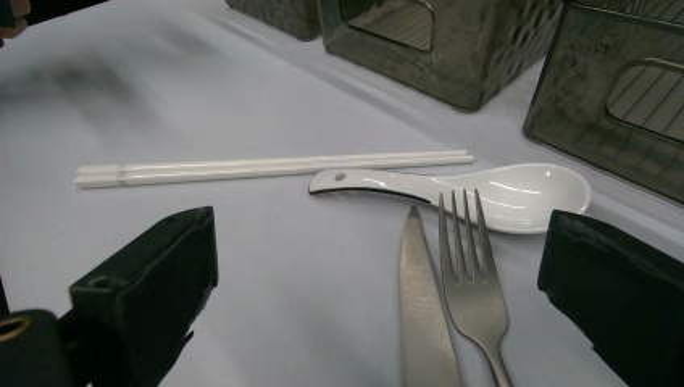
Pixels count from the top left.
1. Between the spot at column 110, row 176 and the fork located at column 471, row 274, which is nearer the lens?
the fork located at column 471, row 274
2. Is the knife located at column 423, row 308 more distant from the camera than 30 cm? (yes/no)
no
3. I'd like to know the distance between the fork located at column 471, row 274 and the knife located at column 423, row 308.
~2.7 cm
